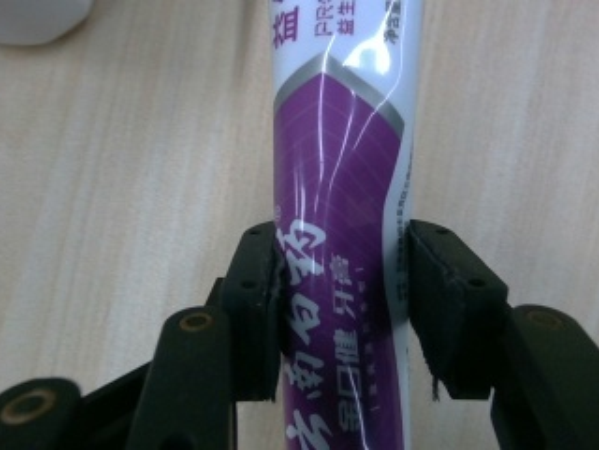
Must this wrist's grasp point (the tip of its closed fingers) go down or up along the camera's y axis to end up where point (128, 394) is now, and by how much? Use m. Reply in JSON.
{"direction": "down", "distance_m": 0.018}

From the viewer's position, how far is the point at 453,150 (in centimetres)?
11.0

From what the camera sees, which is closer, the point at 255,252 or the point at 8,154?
the point at 255,252

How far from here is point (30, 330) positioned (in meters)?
0.11

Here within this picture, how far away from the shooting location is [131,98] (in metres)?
0.11

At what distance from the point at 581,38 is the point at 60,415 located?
14.3 centimetres

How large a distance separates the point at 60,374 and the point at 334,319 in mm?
83

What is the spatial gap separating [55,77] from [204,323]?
0.273 ft

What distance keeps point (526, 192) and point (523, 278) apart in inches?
0.96

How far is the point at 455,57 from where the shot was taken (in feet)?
0.35

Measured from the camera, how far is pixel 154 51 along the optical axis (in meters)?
0.11

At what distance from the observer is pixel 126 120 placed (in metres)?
0.11

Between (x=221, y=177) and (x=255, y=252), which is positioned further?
(x=221, y=177)

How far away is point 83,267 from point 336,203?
0.08m

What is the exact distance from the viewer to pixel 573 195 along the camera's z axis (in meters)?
0.11

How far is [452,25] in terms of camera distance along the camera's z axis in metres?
0.11

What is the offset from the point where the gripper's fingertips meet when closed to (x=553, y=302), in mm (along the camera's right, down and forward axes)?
(59, 15, 0)

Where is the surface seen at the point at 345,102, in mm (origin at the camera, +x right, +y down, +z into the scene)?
(8, -22, 74)

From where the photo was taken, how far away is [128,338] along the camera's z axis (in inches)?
4.42

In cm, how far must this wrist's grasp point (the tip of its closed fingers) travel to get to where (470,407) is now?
5.8

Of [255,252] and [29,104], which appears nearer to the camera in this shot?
[255,252]

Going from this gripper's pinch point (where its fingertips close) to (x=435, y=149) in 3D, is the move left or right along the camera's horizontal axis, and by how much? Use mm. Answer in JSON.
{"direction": "right", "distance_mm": 24}

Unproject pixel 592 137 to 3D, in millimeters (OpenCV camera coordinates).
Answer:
(82, -24, 110)

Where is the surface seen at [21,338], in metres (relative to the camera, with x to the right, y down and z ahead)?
(-0.075, 0.031, 0.112)

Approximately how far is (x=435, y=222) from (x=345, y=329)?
0.162 ft
